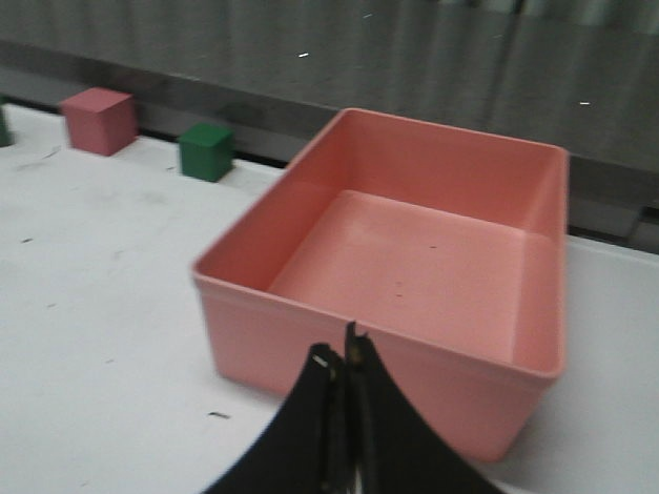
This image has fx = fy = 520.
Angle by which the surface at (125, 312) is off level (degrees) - 0°
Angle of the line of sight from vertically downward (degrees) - 53°
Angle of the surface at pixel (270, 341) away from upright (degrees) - 3°
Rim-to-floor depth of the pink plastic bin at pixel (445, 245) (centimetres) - 9.9 centimeters
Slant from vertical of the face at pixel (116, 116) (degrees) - 2°
